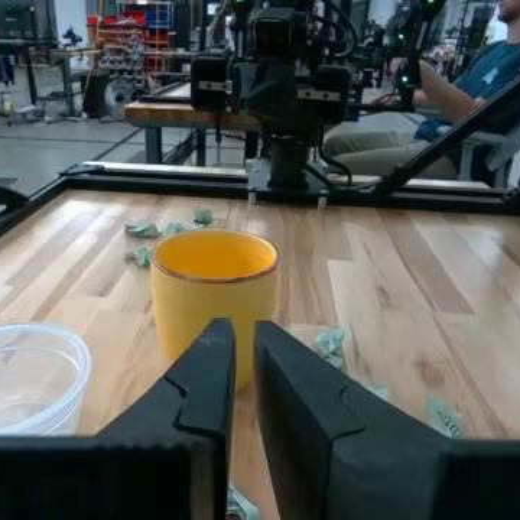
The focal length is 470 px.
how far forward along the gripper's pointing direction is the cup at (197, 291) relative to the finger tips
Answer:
16 cm.
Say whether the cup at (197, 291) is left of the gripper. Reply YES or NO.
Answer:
YES.
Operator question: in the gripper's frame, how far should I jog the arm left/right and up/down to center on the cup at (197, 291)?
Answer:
Left by 2 cm and down by 5 cm.
